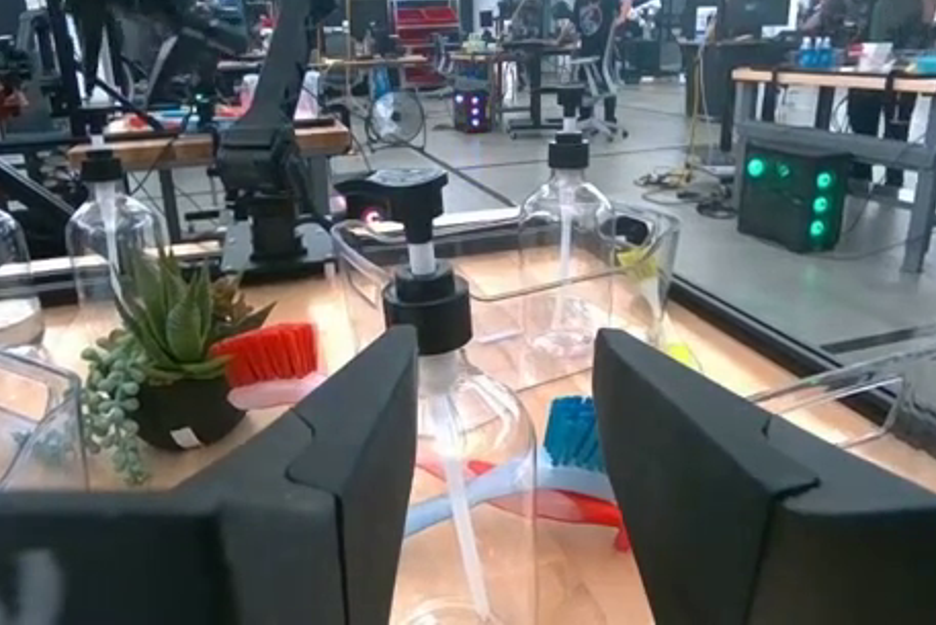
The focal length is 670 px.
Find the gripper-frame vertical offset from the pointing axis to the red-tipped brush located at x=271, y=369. down by 147 mm
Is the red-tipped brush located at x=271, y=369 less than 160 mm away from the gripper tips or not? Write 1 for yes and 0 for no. 0
